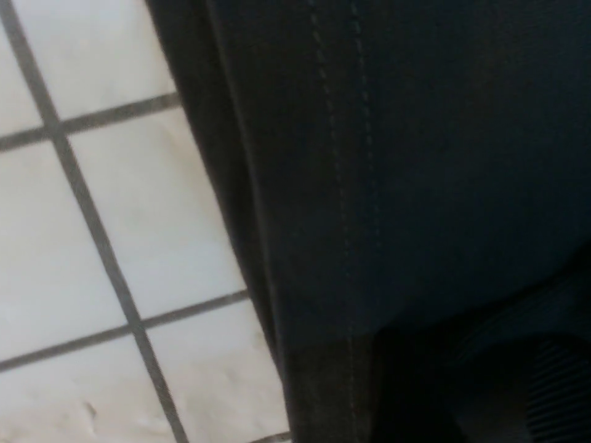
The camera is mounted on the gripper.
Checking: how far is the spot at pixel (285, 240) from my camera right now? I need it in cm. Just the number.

9.4

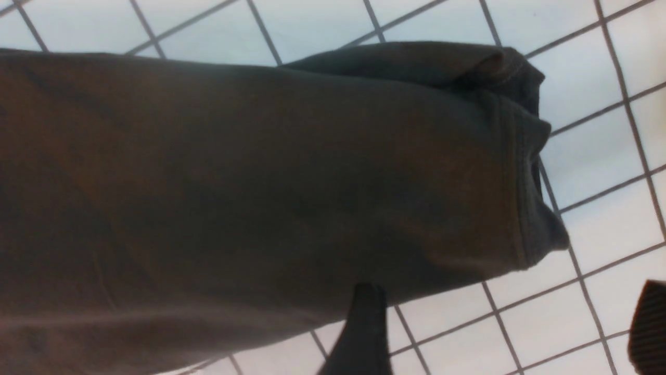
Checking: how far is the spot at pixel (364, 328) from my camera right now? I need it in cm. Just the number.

9.0

